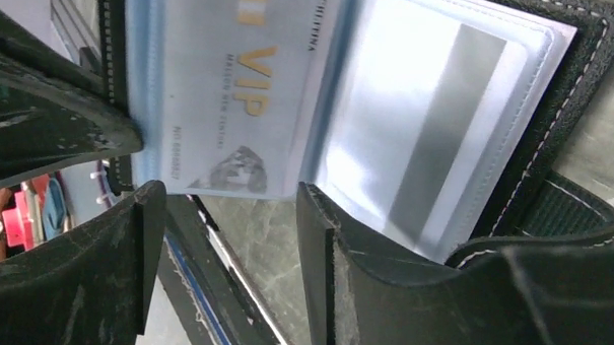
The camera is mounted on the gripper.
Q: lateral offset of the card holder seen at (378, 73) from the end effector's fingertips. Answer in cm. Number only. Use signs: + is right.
4.7
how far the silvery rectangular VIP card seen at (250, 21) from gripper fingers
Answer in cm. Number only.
5.6
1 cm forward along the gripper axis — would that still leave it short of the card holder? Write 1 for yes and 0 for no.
1
